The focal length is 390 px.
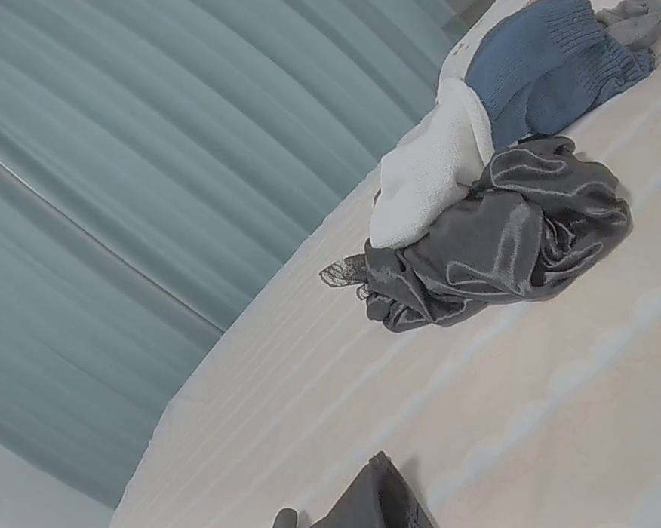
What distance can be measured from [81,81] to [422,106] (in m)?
1.329

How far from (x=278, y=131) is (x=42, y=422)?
2030 mm

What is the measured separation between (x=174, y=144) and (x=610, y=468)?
5.572 feet

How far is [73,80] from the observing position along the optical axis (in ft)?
4.753

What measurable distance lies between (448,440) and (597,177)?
0.187m

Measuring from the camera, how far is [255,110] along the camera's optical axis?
1.525 m

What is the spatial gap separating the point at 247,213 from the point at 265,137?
30.4cm

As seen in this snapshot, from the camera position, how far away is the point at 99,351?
5.849ft

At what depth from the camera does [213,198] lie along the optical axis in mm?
1615

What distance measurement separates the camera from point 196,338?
1.785 metres

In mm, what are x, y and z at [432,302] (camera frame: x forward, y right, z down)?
(295, 78, 27)

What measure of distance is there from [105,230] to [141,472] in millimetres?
1040

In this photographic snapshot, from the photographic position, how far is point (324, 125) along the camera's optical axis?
1546mm

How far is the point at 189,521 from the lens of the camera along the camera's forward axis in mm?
432

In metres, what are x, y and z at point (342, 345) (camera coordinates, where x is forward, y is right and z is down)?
(0.421, 0.013, 0.087)

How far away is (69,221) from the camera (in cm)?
160.7

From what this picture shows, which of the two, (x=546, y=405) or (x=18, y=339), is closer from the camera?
(x=546, y=405)

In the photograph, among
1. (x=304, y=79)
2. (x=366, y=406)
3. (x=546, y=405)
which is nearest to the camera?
(x=546, y=405)

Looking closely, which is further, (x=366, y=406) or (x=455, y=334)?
(x=366, y=406)

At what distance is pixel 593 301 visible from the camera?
0.185 m

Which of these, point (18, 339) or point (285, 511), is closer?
point (285, 511)

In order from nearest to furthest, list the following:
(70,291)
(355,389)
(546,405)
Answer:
(546,405)
(355,389)
(70,291)

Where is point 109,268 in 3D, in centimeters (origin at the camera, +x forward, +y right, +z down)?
(167.2, -98.0, -2.7)
